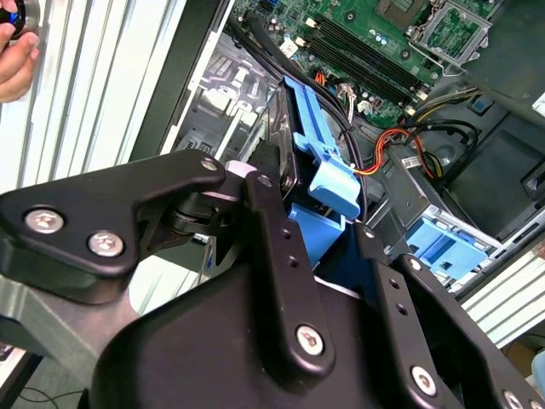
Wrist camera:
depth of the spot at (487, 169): 39.6 cm
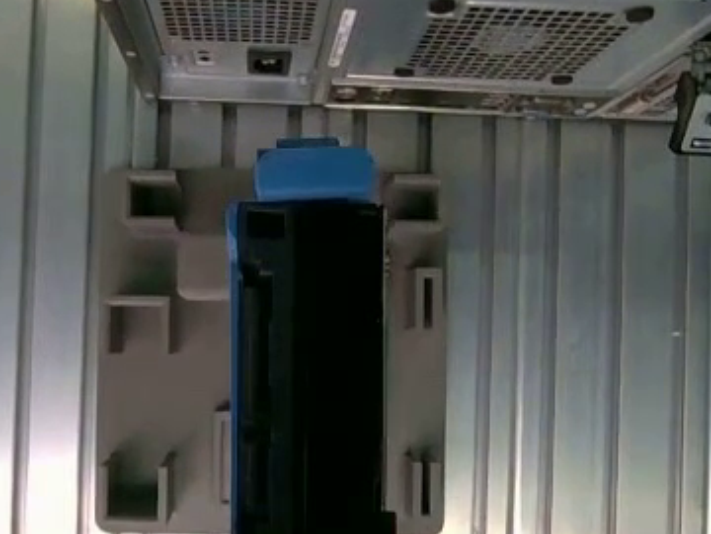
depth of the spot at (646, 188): 50.4 cm
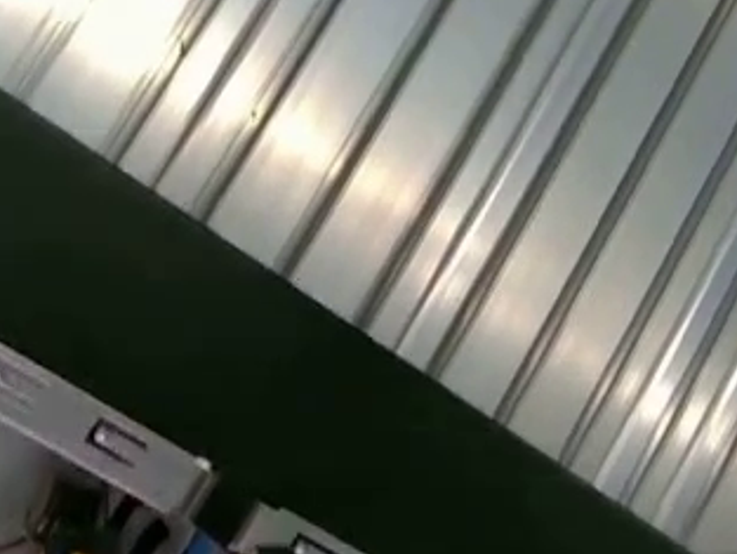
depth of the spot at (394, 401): 18.6 cm
